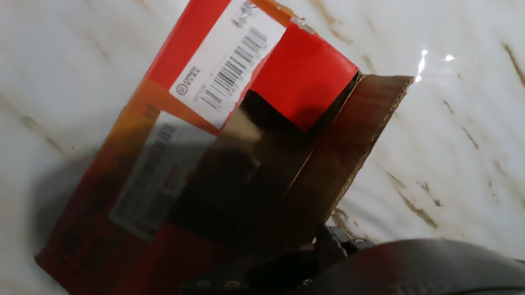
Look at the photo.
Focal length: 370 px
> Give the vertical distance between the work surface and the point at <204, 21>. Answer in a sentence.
It's 14.5 cm up.
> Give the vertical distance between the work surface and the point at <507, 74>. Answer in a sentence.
Its height is 0.0 cm.
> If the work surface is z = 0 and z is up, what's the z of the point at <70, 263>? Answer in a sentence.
Its height is 15.6 cm.
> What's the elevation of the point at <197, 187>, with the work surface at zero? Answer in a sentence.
Its height is 6.4 cm.
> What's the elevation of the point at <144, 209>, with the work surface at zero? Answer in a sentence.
Its height is 15.9 cm.
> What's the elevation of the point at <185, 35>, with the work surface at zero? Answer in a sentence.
Its height is 14.3 cm.
